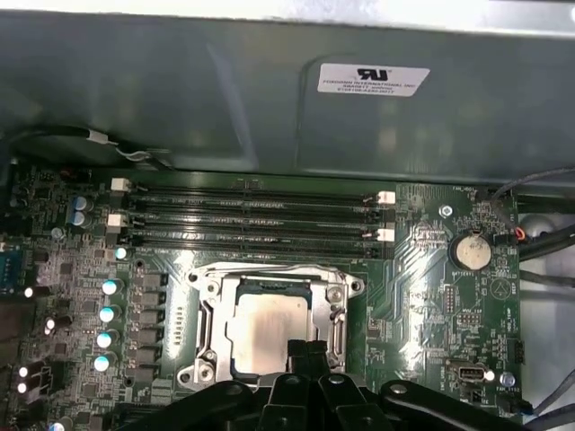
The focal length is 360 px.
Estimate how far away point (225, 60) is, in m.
0.098
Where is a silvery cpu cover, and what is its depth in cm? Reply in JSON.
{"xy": [211, 302], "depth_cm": 20.1}
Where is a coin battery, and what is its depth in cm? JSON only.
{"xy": [472, 251], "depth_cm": 20.2}
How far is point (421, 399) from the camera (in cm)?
10.2
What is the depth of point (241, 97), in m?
0.121
